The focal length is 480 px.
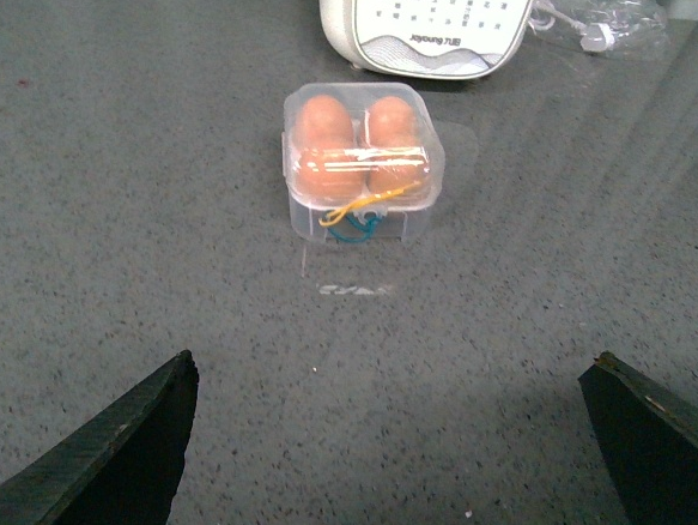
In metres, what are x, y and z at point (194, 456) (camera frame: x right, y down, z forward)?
(-0.070, 0.088, 0.215)

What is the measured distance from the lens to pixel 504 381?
0.257 m

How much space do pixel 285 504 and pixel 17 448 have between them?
12.2cm

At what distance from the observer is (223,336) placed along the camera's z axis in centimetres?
26.0

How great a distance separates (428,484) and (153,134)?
1.065 ft

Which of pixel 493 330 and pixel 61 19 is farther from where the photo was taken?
pixel 61 19

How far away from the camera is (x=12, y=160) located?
1.126ft

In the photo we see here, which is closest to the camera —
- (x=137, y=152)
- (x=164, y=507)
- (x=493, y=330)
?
(x=164, y=507)

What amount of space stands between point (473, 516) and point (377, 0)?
38.9 centimetres

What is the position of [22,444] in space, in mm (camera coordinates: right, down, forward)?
(-146, 81, 210)

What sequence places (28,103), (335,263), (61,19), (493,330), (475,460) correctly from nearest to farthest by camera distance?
1. (475,460)
2. (493,330)
3. (335,263)
4. (28,103)
5. (61,19)

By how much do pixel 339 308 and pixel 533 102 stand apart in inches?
13.50

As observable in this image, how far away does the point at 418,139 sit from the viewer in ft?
0.963

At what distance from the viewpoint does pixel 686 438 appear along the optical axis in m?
0.074

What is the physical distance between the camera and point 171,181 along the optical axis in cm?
34.4

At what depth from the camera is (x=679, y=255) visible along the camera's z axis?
0.344 m

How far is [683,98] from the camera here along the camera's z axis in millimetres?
534

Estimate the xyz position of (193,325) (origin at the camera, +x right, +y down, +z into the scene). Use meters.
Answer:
(-0.085, 0.035, 0.262)

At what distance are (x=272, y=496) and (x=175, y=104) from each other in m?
0.337

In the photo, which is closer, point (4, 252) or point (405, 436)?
point (405, 436)

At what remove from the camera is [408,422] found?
0.776 feet

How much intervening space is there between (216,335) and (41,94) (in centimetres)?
30.2

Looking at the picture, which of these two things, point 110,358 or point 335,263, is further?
point 335,263
